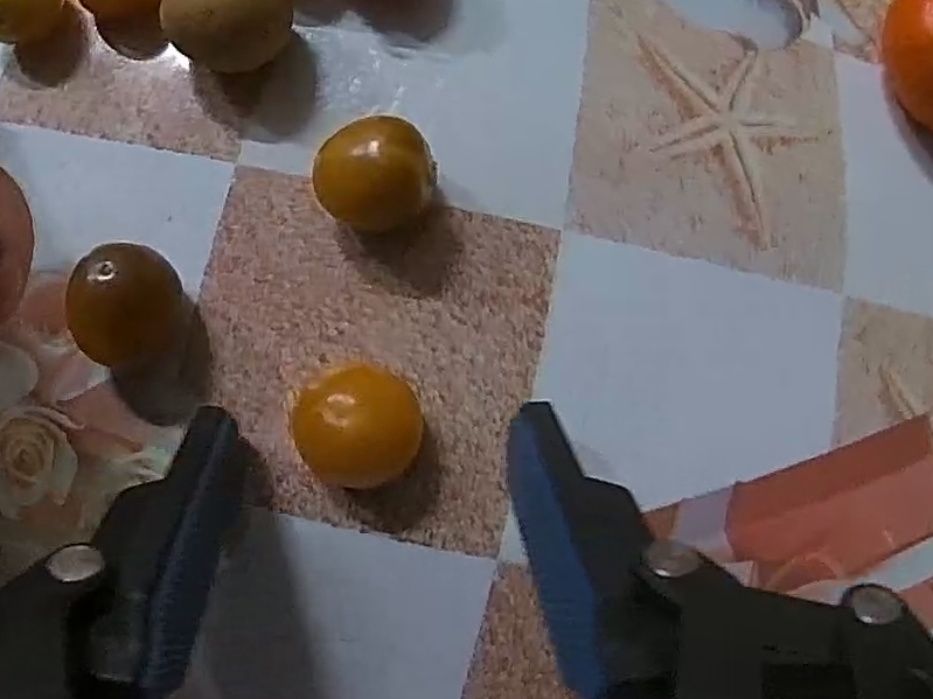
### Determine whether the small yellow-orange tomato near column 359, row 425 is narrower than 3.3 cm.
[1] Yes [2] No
[1] Yes

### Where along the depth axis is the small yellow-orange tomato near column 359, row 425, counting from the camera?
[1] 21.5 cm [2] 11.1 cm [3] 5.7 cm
[2] 11.1 cm

